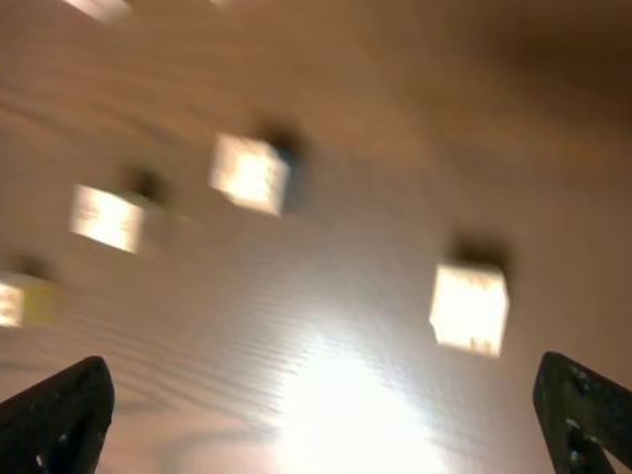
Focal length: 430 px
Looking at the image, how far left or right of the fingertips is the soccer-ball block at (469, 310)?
2.9 inches right.

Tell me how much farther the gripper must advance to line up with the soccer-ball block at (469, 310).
3.8 inches from the fingertips.

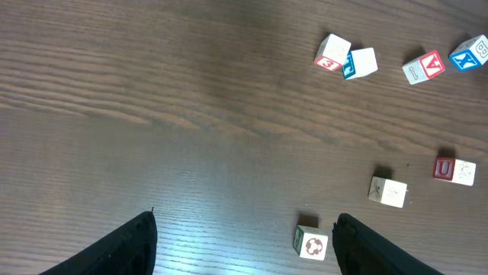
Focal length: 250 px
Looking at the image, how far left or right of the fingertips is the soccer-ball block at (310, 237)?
3.0 inches right.

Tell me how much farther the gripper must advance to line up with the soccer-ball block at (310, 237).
5.4 inches from the fingertips.

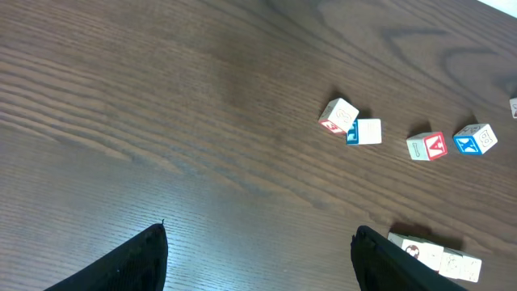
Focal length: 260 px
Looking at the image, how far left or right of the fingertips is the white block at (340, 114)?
3.7 inches right.

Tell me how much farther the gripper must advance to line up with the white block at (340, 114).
8.7 inches from the fingertips.

